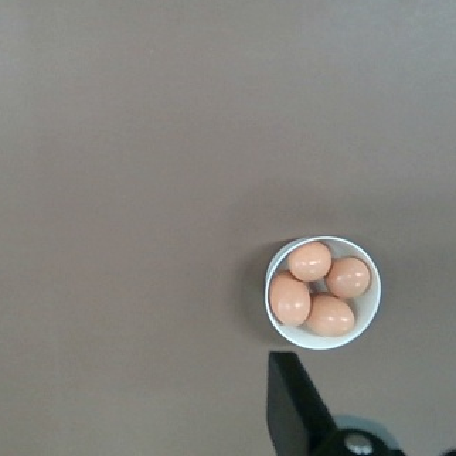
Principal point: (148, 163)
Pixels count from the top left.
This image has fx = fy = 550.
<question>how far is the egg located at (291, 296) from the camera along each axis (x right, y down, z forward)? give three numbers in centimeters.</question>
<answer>[14.4, 13.4, 55.1]</answer>
